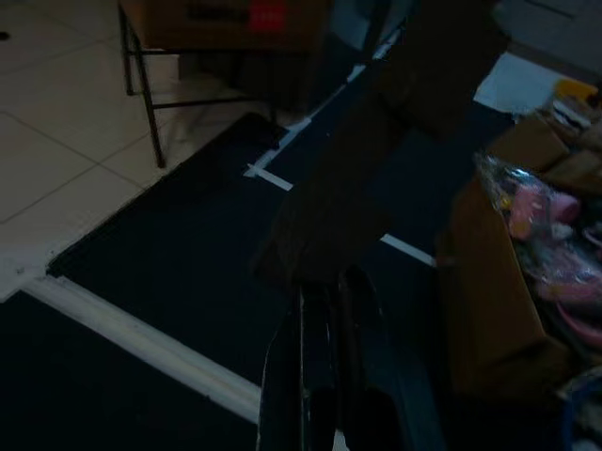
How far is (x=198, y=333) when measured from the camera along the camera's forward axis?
2.621ft

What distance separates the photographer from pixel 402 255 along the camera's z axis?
103.7 centimetres

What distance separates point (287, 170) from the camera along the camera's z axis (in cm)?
119.3

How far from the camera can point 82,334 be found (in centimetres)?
76.5

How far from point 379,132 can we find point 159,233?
3.074 ft

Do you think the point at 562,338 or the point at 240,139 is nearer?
the point at 562,338

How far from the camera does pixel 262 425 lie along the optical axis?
0.067 meters

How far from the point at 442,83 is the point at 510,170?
848 mm

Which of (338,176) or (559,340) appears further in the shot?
(559,340)

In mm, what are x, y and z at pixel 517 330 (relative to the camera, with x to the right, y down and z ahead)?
(360, 179, 636)

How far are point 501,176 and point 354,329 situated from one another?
0.853m

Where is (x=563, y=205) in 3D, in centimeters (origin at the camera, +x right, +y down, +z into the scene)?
(52.2, -3.5, 76.0)

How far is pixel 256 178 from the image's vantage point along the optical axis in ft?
3.753

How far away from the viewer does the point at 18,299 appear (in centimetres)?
78.8

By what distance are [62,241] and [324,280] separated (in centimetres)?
97.9

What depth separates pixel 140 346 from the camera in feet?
2.520

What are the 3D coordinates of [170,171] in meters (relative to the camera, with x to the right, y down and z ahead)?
(-0.377, -0.147, 1.103)

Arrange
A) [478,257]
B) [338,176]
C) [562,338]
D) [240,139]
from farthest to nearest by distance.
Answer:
1. [240,139]
2. [478,257]
3. [562,338]
4. [338,176]

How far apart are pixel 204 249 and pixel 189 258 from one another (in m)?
0.044

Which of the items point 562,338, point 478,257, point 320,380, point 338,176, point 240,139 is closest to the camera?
point 320,380

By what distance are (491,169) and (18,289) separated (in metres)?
1.035

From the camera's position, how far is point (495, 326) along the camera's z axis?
695mm

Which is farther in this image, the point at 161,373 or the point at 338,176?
the point at 161,373
